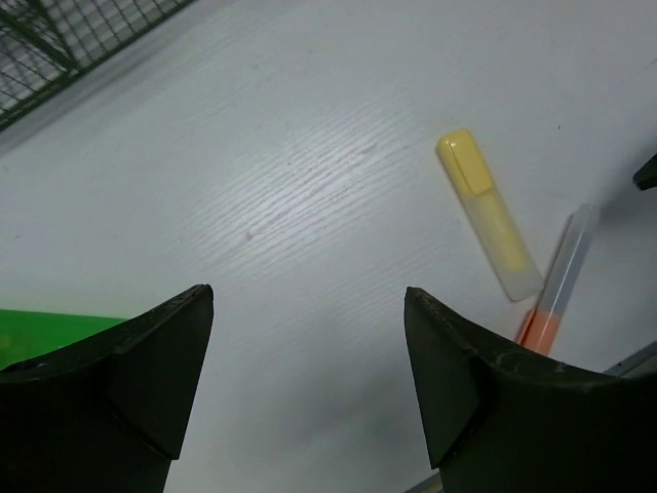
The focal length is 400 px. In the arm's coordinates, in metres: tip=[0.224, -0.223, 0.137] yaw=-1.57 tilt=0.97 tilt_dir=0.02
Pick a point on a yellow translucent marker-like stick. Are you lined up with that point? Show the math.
Yellow translucent marker-like stick: pixel (462, 158)
Spot straight below the gripper: (319, 291)
Gap right in the image ≈ 0.093 m
Gap up in the image ≈ 0.086 m
Image right, in the arm's axes = (cos(yaw), sin(yaw)) = (cos(-1.57), sin(-1.57)) = (0.001, -1.000)
Image up, in the arm's axes = (-sin(yaw), cos(yaw)) = (1.000, 0.001)
Move = gap right × image right + gap up × image up = 0.093 × (0.001, -1.000) + 0.086 × (1.000, 0.001) = (0.086, -0.093) m
New position = tip + move = (0.224, -0.223) + (0.086, -0.093) = (0.310, -0.316) m
Length of the move = √(0.086² + (-0.093)²) = 0.127 m
Lined up (within 0.02 m)? 0.127 ≥ 0.02, so no
